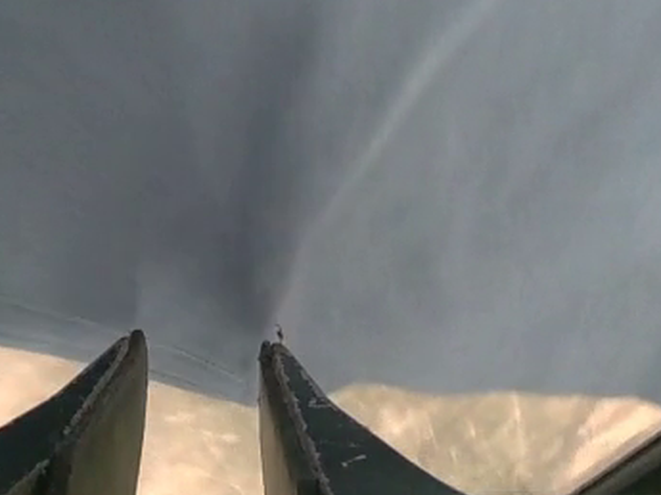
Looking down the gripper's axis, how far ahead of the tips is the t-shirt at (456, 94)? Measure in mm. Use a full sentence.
The remaining forward travel before the fingers are even with the t-shirt is 47 millimetres.
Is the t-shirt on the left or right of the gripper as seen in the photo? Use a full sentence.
The lateral correction needed for the t-shirt is to the right.
